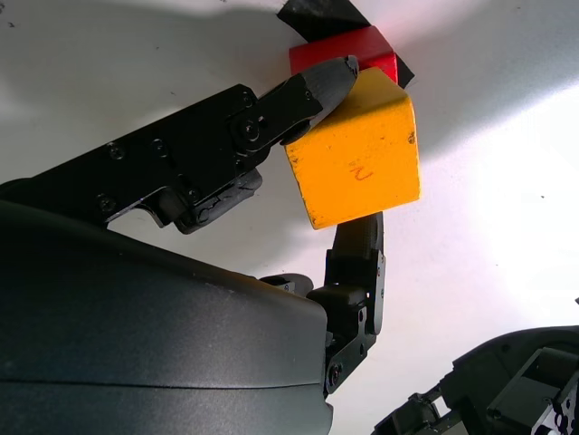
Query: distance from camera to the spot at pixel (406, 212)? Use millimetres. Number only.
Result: 296
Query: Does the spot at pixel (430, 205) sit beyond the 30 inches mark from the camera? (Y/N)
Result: N
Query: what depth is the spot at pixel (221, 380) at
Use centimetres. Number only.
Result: 6.9
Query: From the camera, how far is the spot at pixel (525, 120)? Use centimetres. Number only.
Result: 24.1
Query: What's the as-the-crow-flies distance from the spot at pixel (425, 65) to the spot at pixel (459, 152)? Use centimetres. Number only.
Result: 7.5
